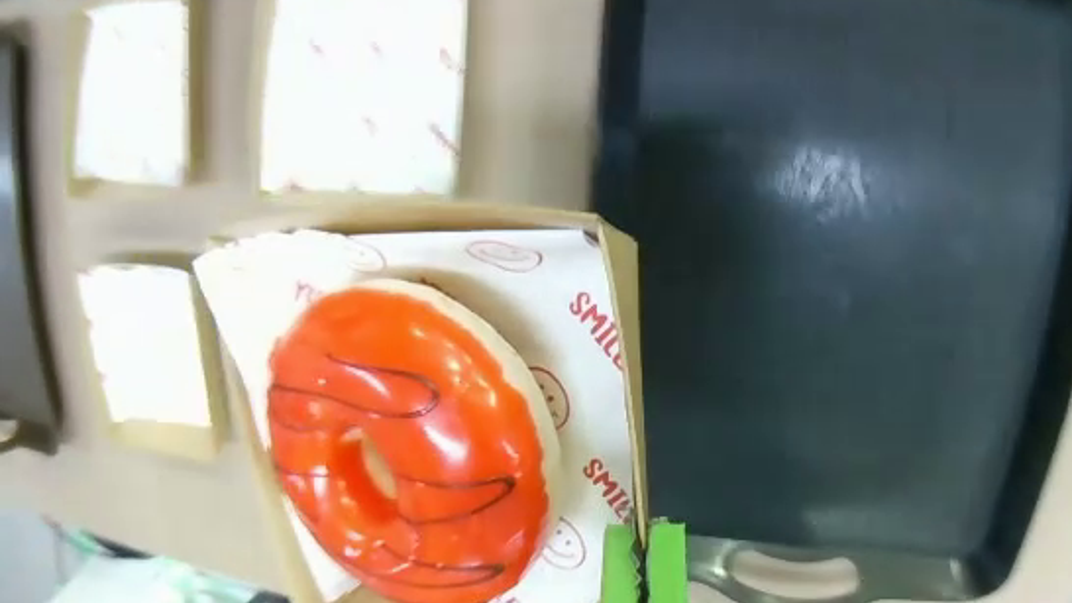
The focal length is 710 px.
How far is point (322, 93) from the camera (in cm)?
37.7
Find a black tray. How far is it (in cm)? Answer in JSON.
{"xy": [860, 152], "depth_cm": 35.2}
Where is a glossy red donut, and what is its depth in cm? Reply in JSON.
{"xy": [428, 507], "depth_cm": 14.9}
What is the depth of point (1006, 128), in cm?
33.6
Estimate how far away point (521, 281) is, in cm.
14.0
